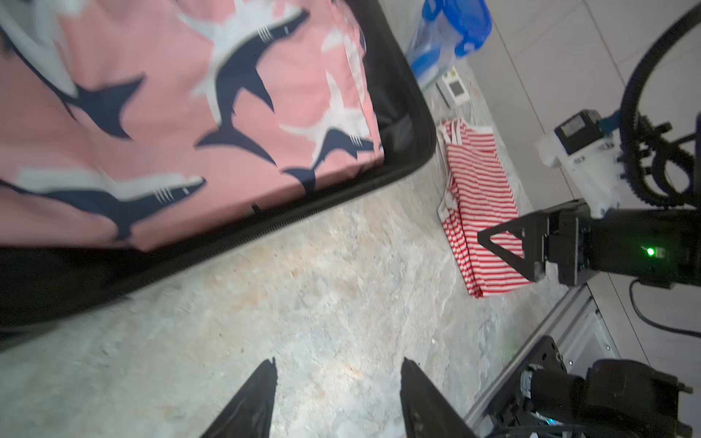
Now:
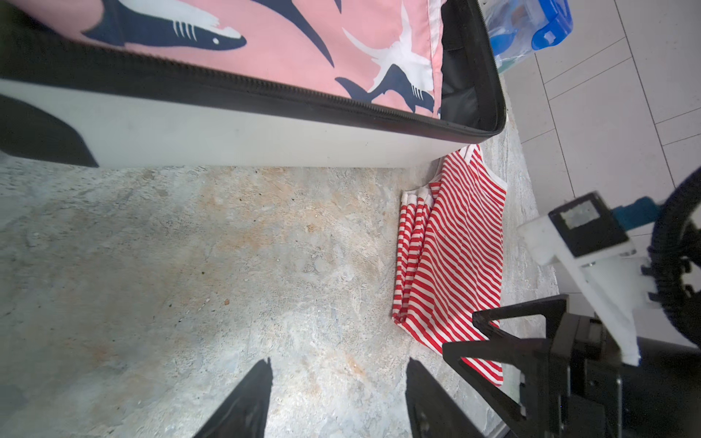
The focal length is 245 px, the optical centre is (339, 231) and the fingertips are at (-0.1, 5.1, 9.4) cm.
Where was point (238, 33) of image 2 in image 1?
[199, 176]
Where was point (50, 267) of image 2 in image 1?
[123, 363]
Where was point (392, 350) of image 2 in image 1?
[381, 348]
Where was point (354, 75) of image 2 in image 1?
[295, 161]
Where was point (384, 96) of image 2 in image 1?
[325, 162]
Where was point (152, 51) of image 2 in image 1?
[147, 223]
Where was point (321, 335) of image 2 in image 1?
[319, 353]
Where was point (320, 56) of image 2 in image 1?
[262, 162]
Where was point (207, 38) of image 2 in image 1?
[180, 192]
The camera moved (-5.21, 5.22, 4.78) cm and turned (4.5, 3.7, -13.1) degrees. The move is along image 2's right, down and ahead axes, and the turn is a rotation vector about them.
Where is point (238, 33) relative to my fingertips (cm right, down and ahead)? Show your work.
Match in image 1: (199, 176)
Lens distortion: small
With the camera's turn undone = (199, 176) rotated by (-4.5, -3.7, 13.1) degrees = (195, 162)
Shift in y = 162 - 33 = 129 px
Pixels from centre = 162 - 231 = -69 px
Depth = (focal length × move down - pixels from centre × move ahead) / shift = (245 × 5.22 - (-69) × 4.78) / 129 = (1278.9 - (-329.82)) / 129 = 1608.72 / 129 = 12.5 cm
Right of the camera ≈ -5.1 cm
Down from the camera ≈ -9.5 cm
Offset = (right, down, depth) - fingertips = (-5.1, -9.5, 12.5) - (-0.1, 5.1, 9.4) = (-5.0, -14.6, 3.1) cm
Between the fingers? no
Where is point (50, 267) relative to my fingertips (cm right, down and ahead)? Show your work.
Match in image 1: (123, 363)
Lens distortion: small, but non-square pixels can throw off triangulation
Estimated depth ≈ 13.0 cm
Right of the camera ≈ -15.4 cm
Down from the camera ≈ 1.7 cm
Offset = (right, down, depth) - fingertips = (-15.4, 1.7, 13.0) - (-0.1, 5.1, 9.4) = (-15.3, -3.4, 3.6) cm
Between the fingers? no
